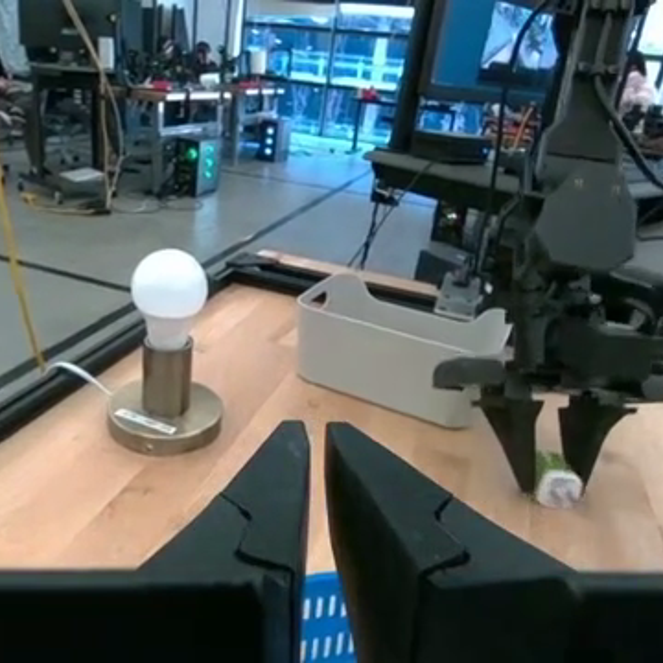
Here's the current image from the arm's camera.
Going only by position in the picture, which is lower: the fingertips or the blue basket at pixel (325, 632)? the blue basket at pixel (325, 632)
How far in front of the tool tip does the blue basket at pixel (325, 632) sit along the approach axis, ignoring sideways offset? about 14.1 centimetres
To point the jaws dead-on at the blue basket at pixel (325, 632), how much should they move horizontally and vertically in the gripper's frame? right: 2.4 centimetres / down: 19.4 centimetres
